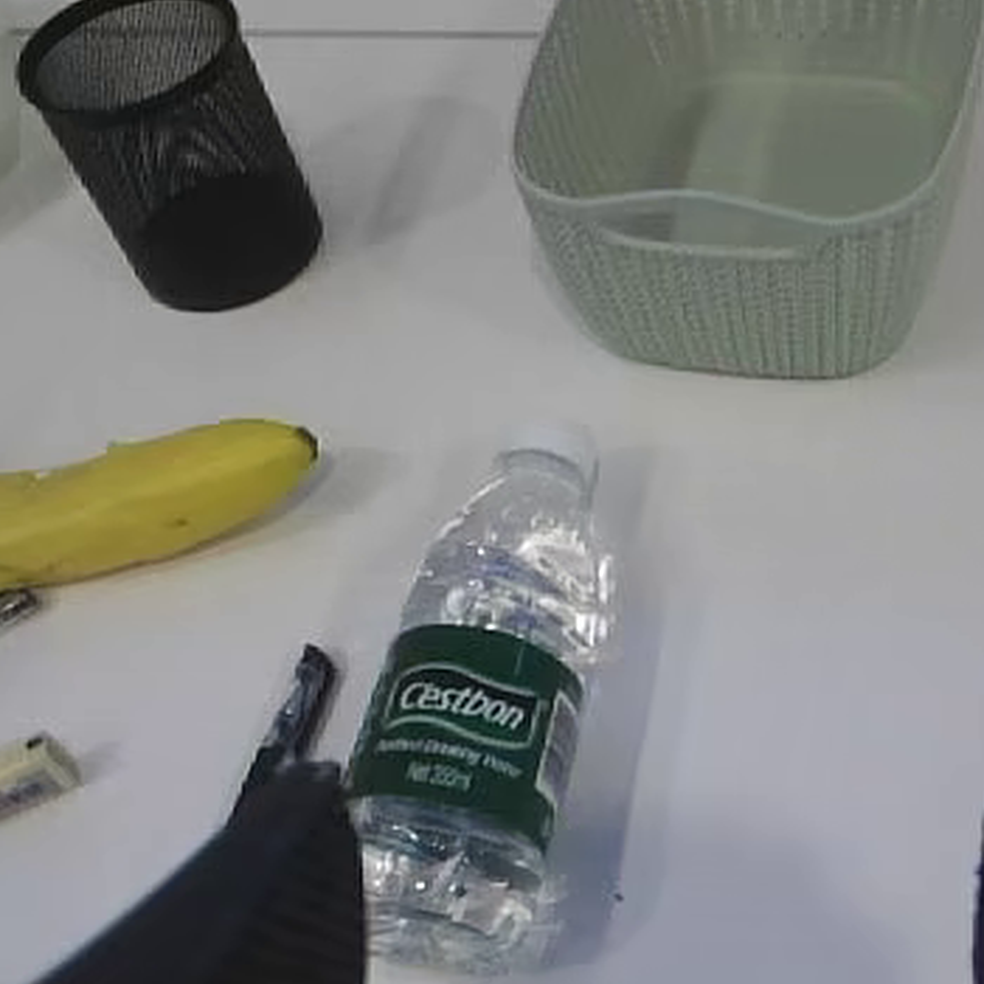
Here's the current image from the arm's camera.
Which side edge of the frame is the banana closest to: left or right? Return JSON. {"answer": "left"}
From the camera's view, the space between the pale eraser and the bottle @ x=473, y=726 lies on which side of the bottle @ x=473, y=726, left or right? Return JSON. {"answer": "left"}
A person stands in front of the camera, facing it. Which of their hands, right or left, is nearer to the pale eraser? Return JSON. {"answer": "right"}
Is it wrong to say the banana isn't to the left of the bottle @ x=473, y=726? Return JSON. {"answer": "yes"}
Which image half, right or left, should the arm drop a lid in so it shares a side with the part of the green basket @ x=740, y=144? Return JSON. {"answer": "right"}
